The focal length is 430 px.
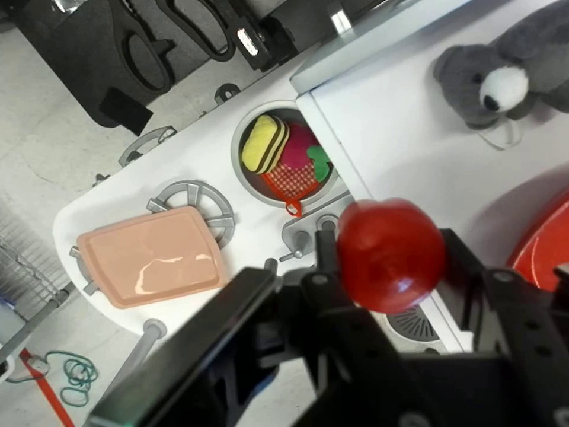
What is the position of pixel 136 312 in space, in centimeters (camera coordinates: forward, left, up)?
(79.4, 26.3, -17.7)

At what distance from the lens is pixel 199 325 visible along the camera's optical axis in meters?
0.11

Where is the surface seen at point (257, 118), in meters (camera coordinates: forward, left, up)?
(0.631, 0.038, 0.136)

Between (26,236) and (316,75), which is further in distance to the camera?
(26,236)

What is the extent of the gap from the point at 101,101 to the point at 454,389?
37.6cm

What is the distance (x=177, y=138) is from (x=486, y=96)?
0.55 metres

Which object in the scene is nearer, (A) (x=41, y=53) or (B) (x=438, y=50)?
(B) (x=438, y=50)

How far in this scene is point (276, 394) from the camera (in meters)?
1.44

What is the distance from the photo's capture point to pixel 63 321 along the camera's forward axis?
58.03 inches

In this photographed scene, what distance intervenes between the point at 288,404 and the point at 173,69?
1.32 meters

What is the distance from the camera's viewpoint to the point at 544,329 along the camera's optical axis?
92 millimetres

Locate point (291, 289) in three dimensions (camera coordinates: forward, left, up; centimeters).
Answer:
(13.0, -0.2, -2.3)

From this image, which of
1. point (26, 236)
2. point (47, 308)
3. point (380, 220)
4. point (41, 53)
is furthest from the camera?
point (26, 236)

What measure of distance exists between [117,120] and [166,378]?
1.103 ft

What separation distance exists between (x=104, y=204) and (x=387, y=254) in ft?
2.19

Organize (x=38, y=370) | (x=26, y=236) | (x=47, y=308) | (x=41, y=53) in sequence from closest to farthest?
(x=41, y=53)
(x=47, y=308)
(x=26, y=236)
(x=38, y=370)

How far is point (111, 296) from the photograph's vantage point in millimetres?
765

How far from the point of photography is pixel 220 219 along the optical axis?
27.03 inches

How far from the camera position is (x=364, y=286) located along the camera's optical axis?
0.14 m

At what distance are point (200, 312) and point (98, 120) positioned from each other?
0.33m

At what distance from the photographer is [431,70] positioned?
211 mm

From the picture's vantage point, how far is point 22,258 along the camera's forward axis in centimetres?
130.0
